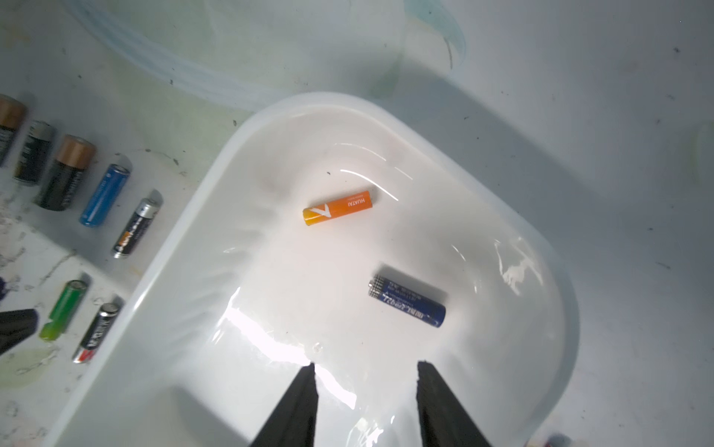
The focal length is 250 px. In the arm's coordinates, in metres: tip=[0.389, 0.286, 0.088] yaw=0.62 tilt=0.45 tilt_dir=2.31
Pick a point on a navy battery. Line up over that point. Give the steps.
Navy battery: at (407, 301)
Going straight down, the gripper lands at: (365, 309)
Gap right in the image ≈ 0.027 m
Gap up in the image ≈ 0.008 m
Image right, in the arm's axes = (cos(yaw), sin(yaw)) = (cos(0.62), sin(0.62)) = (0.814, 0.581)
Image up, in the arm's axes = (-sin(yaw), cos(yaw)) = (-0.581, 0.814)
Move = gap right × image right + gap up × image up = 0.027 × (0.814, 0.581) + 0.008 × (-0.581, 0.814) = (0.017, 0.022) m
Target = tip + move = (0.389, 0.286) + (0.017, 0.022) = (0.406, 0.308) m
Length of the move = √(0.017² + 0.022²) = 0.028 m
Lined up to begin with (within 0.02 m)? 0.028 ≥ 0.02, so no
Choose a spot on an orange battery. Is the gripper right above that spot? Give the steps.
Orange battery: at (337, 208)
Going straight down, the gripper lands at: (365, 309)
Gap right in the image ≈ -0.017 m
Gap up in the image ≈ 0.061 m
Image right, in the arm's axes = (cos(yaw), sin(yaw)) = (cos(0.62), sin(0.62)) = (0.814, 0.581)
Image up, in the arm's axes = (-sin(yaw), cos(yaw)) = (-0.581, 0.814)
Move = gap right × image right + gap up × image up = -0.017 × (0.814, 0.581) + 0.061 × (-0.581, 0.814) = (-0.049, 0.040) m
Target = tip + move = (0.389, 0.286) + (-0.049, 0.040) = (0.340, 0.326) m
Length of the move = √((-0.049)² + 0.040²) = 0.063 m
Lined up (within 0.02 m)? 0.063 ≥ 0.02, so no
